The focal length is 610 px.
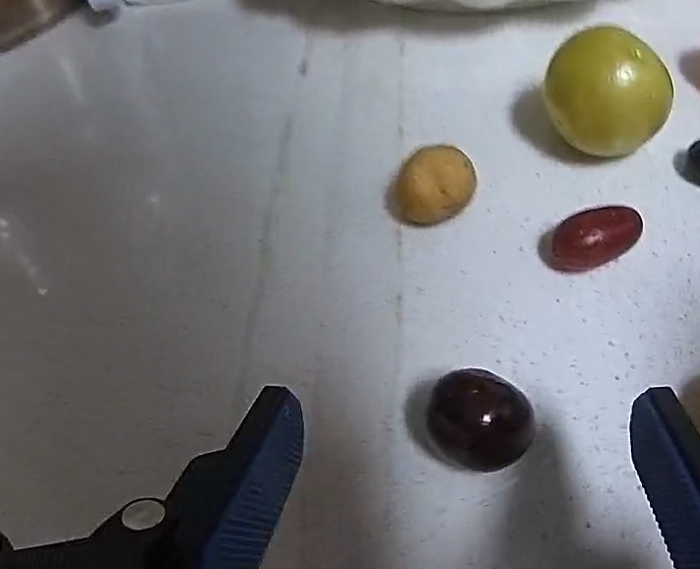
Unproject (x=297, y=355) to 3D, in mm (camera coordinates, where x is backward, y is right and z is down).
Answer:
(-186, -16, 22)

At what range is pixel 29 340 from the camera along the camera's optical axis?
0.211 m

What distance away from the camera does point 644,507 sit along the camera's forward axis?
0.137 meters

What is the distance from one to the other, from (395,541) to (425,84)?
0.191m

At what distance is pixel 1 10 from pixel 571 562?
0.459 m

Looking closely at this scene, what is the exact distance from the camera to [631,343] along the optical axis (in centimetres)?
16.6

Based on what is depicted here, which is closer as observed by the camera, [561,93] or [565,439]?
[565,439]

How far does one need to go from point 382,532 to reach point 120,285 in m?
0.132

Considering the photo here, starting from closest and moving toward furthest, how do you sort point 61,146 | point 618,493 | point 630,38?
point 618,493, point 630,38, point 61,146

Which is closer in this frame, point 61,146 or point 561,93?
point 561,93

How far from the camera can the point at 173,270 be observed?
21.7cm

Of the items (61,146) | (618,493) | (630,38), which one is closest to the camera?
(618,493)

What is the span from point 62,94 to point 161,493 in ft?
0.826

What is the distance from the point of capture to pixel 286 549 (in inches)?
5.97

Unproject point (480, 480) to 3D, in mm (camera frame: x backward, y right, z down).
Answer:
(-153, 33, 53)

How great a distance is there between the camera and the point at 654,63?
0.181 meters

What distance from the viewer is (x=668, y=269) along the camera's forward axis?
177 millimetres

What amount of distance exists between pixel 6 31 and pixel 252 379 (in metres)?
0.357

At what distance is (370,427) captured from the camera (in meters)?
0.168

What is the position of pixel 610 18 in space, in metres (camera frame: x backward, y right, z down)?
(-0.268, 0.131, -0.137)

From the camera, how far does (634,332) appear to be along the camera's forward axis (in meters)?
0.168

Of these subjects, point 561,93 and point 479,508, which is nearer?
point 479,508

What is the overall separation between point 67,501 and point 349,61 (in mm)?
223
